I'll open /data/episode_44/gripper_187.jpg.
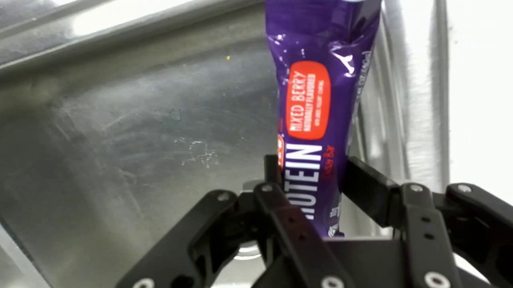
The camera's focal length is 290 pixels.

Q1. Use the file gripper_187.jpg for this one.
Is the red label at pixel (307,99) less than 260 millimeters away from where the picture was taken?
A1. yes

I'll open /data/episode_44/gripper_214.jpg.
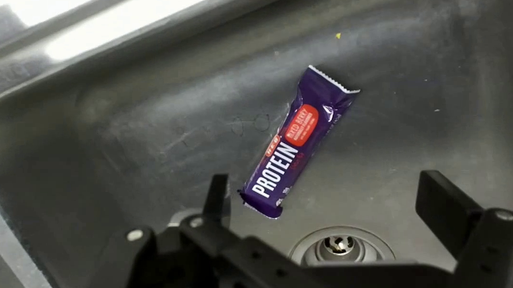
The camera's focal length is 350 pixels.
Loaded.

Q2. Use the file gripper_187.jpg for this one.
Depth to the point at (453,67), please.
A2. Close to 170 millimeters.

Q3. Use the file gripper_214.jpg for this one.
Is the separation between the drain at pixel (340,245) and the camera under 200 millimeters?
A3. no

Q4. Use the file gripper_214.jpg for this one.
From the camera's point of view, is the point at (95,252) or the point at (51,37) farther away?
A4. The farther one is the point at (95,252).

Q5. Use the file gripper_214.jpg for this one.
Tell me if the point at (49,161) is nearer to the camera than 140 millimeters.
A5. no

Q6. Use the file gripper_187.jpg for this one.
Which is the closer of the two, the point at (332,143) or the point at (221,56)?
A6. The point at (332,143) is closer to the camera.

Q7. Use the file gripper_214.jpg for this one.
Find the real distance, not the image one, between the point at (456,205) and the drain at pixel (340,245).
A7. Estimated: 251 millimeters.

